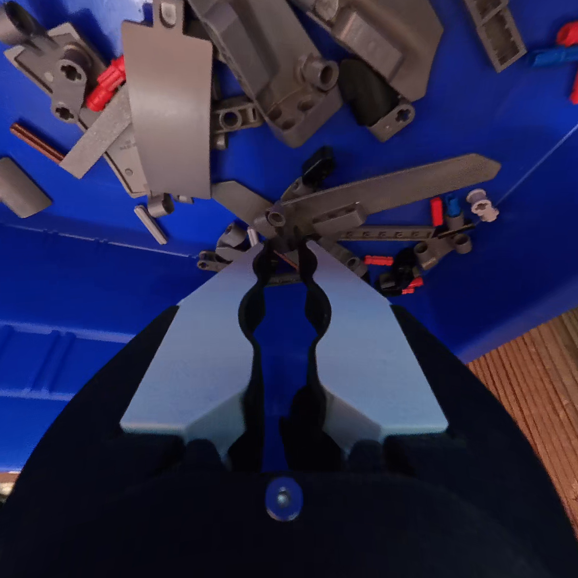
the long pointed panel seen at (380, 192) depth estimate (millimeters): 132
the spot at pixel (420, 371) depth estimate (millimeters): 75
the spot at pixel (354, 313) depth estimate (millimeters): 92
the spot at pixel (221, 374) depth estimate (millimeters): 74
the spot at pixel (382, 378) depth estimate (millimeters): 73
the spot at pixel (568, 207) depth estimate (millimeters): 116
